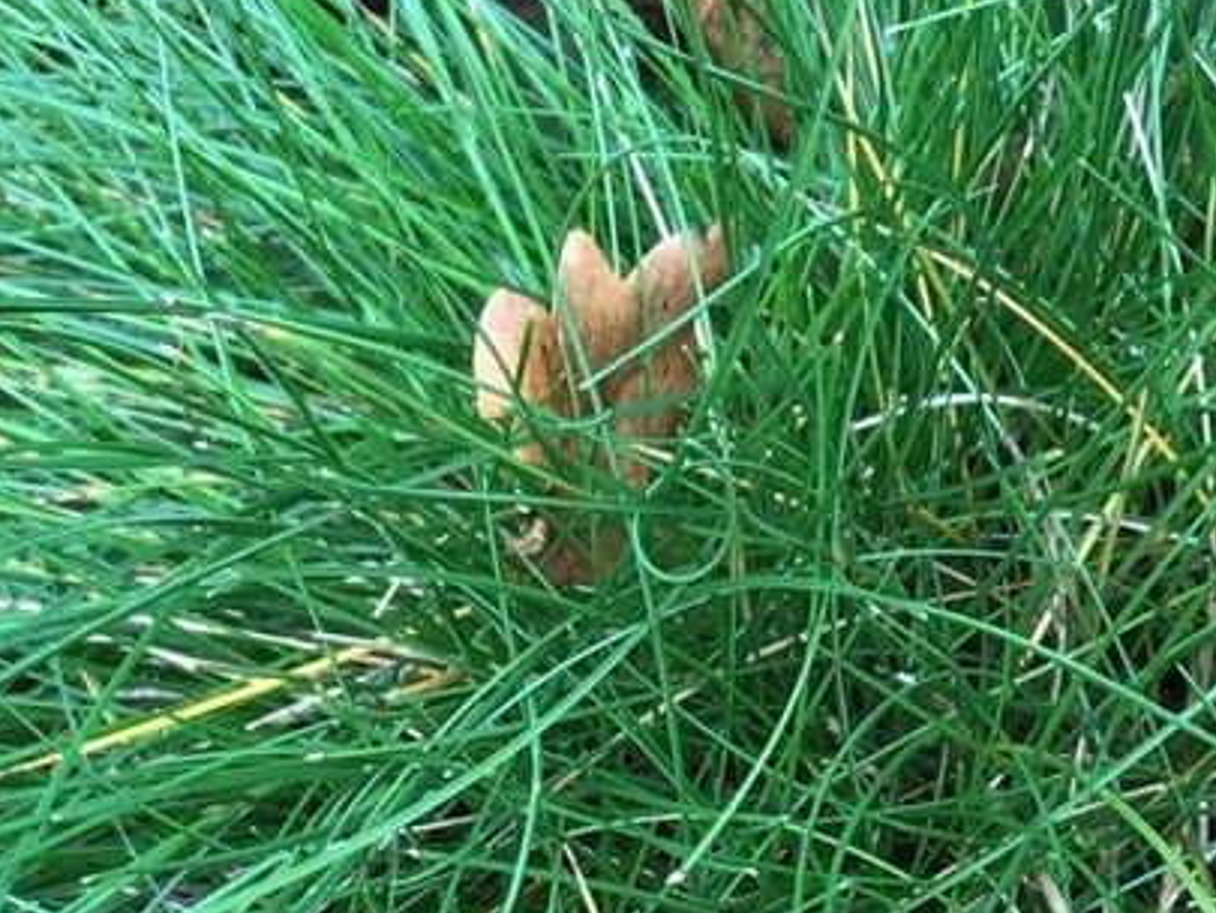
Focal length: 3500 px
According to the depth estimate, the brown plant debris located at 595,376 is 0.639 metres from the camera.
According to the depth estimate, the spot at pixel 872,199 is 0.627 metres from the camera.
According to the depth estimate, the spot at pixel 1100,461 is 0.640 metres from the camera.
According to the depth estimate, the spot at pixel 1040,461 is 0.635 metres from the camera.
